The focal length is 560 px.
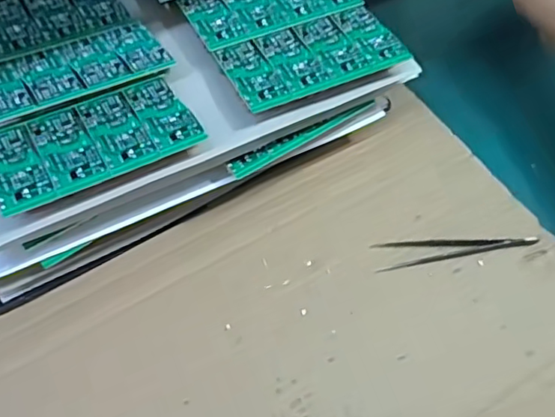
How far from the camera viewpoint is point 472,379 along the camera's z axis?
0.40 metres

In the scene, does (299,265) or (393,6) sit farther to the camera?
(393,6)

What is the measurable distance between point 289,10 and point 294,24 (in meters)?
0.01

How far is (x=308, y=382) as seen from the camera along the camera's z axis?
394mm

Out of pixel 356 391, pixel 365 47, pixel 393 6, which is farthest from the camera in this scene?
pixel 393 6

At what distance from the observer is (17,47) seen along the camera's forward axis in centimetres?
40.7

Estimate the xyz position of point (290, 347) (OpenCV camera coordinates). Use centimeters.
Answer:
(0.9, 10.1, 40.6)

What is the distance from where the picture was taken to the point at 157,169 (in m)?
0.38

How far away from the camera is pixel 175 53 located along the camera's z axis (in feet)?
1.43

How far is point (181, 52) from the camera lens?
43.6 centimetres

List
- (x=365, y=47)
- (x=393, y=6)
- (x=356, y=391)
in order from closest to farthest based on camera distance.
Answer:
(x=356, y=391)
(x=365, y=47)
(x=393, y=6)

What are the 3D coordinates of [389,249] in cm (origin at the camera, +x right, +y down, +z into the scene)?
(9.0, 3.3, 45.4)

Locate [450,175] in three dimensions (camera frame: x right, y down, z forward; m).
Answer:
(0.147, -0.028, 0.482)

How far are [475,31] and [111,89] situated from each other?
37.6 cm

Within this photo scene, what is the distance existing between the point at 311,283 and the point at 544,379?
174 mm

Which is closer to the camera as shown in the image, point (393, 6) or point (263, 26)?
point (263, 26)

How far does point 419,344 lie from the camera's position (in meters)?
0.41

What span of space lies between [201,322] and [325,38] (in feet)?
0.78

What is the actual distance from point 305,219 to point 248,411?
0.505ft

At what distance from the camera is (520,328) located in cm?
41.9

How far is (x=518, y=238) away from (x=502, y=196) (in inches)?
1.68

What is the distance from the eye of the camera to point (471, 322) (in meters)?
0.42

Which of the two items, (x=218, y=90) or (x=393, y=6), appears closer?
(x=218, y=90)
